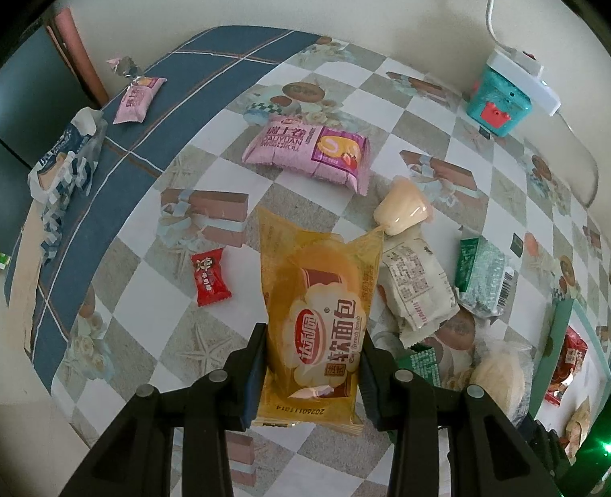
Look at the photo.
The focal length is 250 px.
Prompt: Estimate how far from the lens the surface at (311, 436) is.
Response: That's 0.145 m.

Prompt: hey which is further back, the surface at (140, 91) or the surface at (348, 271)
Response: The surface at (140, 91) is further away.

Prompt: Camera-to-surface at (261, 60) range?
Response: About 0.285 m from the camera.

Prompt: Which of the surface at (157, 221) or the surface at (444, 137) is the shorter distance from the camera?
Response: The surface at (157, 221) sits closer.

